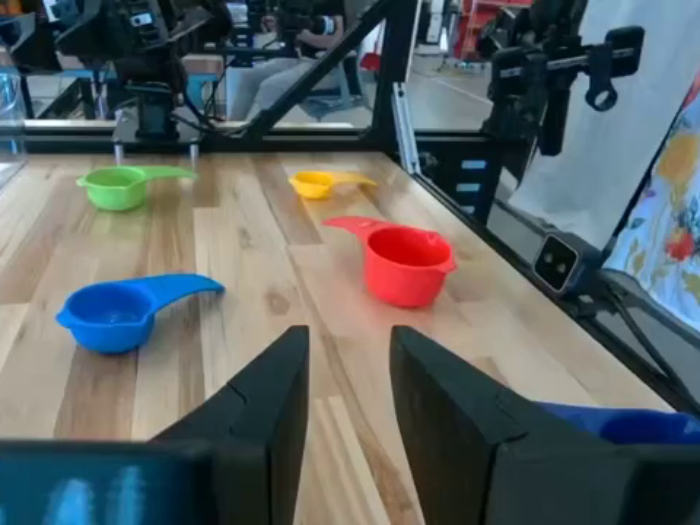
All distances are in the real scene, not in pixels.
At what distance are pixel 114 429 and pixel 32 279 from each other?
197mm

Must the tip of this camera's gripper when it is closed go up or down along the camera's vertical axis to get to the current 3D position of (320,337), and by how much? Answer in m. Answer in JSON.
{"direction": "down", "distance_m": 0.038}

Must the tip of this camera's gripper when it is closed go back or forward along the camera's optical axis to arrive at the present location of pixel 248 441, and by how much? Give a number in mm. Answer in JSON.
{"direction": "back", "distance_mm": 53}

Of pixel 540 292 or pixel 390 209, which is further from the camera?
pixel 390 209

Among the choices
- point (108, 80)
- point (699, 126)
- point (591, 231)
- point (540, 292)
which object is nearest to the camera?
point (540, 292)

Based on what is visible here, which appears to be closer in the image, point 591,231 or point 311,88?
point 311,88

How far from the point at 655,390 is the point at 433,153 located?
567 millimetres

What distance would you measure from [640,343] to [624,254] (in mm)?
2279

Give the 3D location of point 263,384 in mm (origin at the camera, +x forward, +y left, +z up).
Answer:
(74, 14, -19)

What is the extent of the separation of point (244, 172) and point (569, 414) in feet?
1.730

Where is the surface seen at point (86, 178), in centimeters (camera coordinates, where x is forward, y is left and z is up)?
(50.1, 29.2, 9.3)

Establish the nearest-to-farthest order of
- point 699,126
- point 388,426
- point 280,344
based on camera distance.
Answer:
point 280,344 < point 388,426 < point 699,126

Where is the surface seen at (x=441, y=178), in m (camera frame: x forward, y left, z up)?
(0.870, -0.162, 0.151)

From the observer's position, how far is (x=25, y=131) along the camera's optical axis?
0.650 metres

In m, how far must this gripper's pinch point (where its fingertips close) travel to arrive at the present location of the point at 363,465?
0.189

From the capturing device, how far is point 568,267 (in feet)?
1.437

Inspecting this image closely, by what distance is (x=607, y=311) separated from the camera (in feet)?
1.355

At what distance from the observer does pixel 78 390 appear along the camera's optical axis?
291mm

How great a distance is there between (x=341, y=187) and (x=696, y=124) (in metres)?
1.996

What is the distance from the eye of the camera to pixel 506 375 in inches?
14.02

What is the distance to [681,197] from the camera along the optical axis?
2091 mm

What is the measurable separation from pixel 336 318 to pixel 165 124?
45.9 centimetres

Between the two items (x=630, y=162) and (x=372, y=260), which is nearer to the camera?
(x=372, y=260)

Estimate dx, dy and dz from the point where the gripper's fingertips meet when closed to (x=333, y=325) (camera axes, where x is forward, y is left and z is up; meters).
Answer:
(0.272, 0.015, -0.031)

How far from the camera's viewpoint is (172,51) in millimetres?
623

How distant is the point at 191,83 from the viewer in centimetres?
68.8

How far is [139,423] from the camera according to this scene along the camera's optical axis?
27.5 cm
